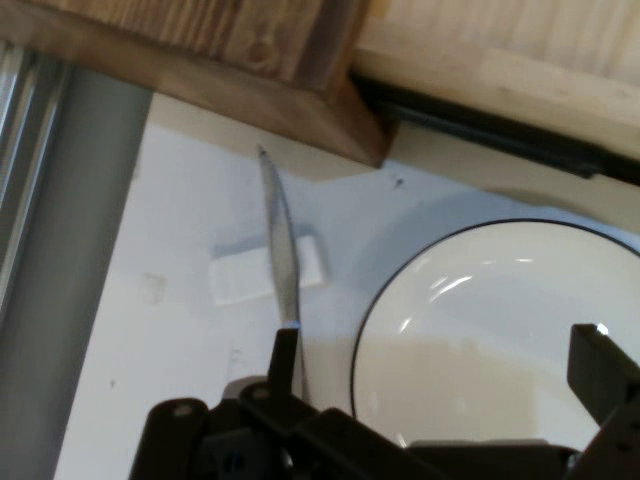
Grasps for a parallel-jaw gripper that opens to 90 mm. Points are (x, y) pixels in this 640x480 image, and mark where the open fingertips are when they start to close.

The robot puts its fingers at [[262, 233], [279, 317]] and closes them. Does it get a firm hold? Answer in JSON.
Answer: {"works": true}

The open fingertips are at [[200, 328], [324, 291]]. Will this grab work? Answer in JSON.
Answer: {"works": false, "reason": "finger_hits_object"}

